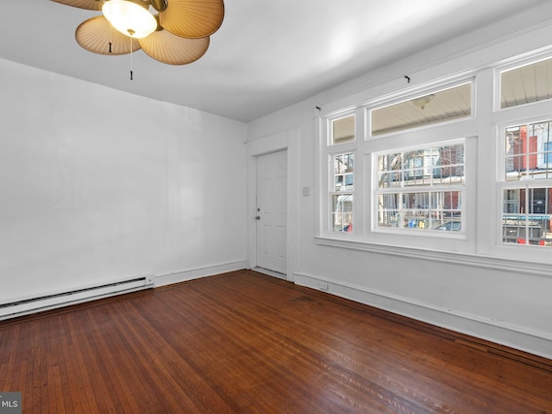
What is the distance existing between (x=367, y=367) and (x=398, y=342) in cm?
54

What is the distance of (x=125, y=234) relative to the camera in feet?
12.0

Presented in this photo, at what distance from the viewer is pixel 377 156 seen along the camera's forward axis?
3347 mm

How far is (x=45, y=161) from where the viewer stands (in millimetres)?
3030

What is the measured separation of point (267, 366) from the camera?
207 cm

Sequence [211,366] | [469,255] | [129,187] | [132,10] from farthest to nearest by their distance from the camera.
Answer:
[129,187] → [469,255] → [211,366] → [132,10]

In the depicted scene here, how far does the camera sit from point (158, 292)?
371cm

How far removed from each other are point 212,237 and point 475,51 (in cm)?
409

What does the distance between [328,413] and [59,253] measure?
11.1 ft

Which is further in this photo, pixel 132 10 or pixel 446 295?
pixel 446 295

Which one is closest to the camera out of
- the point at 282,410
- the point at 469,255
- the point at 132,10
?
the point at 132,10

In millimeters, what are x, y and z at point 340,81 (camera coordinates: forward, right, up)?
(3488, 835, 1619)

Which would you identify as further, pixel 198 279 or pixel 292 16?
pixel 198 279

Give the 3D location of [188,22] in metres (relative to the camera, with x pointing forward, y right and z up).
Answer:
(1.48, -0.50, 1.04)

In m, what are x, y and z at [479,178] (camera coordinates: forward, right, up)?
(2.53, 1.87, 0.26)

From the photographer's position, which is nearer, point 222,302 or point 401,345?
point 401,345

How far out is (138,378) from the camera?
1.88m

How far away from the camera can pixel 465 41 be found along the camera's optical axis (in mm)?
2576

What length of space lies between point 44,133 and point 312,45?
10.5 feet

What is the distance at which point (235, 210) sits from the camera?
4.94 metres

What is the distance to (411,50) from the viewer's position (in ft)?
9.25

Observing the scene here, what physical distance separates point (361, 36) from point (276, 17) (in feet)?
2.76

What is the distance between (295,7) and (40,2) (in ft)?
6.50
